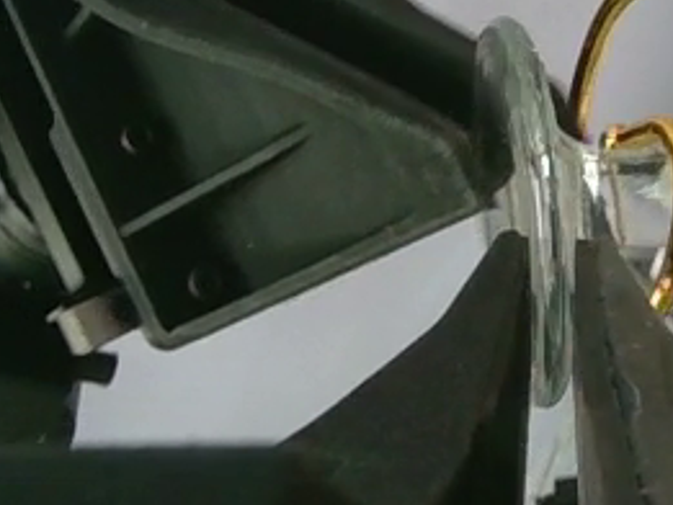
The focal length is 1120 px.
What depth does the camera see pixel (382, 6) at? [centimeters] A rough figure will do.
20 cm
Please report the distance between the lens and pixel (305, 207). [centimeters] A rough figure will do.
19 cm
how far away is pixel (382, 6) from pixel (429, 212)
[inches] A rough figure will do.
2 in
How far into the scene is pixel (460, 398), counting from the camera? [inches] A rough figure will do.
4 in
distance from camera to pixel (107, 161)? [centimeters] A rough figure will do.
21 cm
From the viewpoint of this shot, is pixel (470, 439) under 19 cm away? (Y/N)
Y
